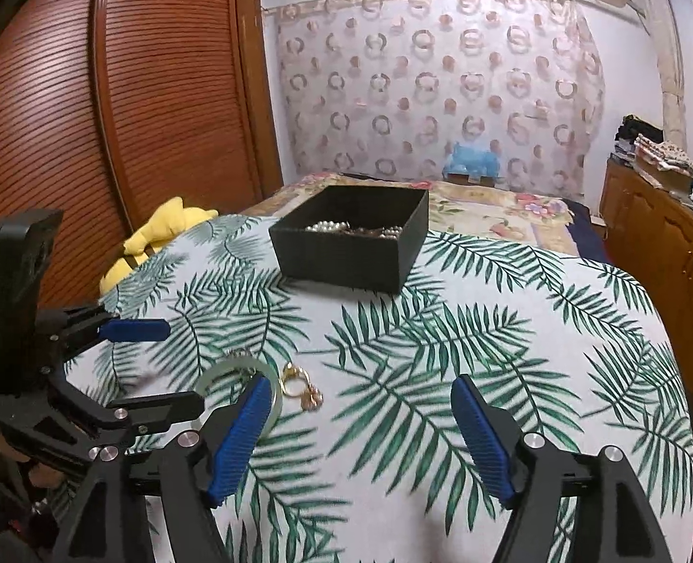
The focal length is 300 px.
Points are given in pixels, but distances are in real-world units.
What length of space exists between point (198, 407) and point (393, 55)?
220.8 centimetres

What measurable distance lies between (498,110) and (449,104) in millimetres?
330

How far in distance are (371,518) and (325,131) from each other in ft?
7.78

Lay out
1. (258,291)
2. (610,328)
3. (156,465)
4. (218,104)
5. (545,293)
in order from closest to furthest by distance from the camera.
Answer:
(156,465) → (610,328) → (545,293) → (258,291) → (218,104)

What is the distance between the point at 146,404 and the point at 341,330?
0.16 meters

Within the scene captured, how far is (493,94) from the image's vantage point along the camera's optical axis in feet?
4.95

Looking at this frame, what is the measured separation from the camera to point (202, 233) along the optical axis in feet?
1.51

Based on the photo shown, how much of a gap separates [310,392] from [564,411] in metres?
0.17

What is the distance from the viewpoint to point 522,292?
0.799ft

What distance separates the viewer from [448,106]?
1.69 metres

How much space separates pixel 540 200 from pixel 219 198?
4.780 ft

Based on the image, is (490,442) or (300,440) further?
(300,440)

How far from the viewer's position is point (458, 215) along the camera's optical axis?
1081mm

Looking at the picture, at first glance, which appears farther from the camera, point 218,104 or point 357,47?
point 357,47

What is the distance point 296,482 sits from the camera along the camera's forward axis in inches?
5.49

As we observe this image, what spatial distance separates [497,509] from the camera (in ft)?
0.35

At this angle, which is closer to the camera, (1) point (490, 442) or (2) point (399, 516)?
(1) point (490, 442)

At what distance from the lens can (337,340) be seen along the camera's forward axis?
0.23m

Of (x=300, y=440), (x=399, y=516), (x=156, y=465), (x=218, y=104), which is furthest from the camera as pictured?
(x=218, y=104)

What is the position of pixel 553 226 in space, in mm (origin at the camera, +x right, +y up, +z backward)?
(809, 232, -963)

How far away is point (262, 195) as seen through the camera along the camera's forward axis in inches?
58.40

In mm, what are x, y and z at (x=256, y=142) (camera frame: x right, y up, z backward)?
(-457, 701, -1347)

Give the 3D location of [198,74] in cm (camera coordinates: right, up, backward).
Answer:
(-61.7, 86.7, -90.7)
